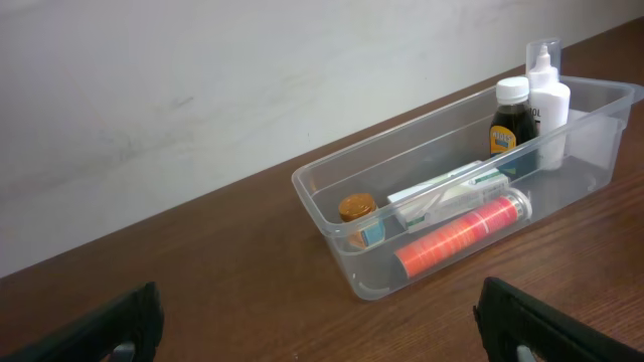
the container at (x=424, y=149) left-right relation to gripper ... right
forward reach from the gripper tips to the white bottle at (x=548, y=92) ... 27.8cm
wrist cam up-down from the gripper's centerline to the white bottle at (x=548, y=92) ... 0.8cm up
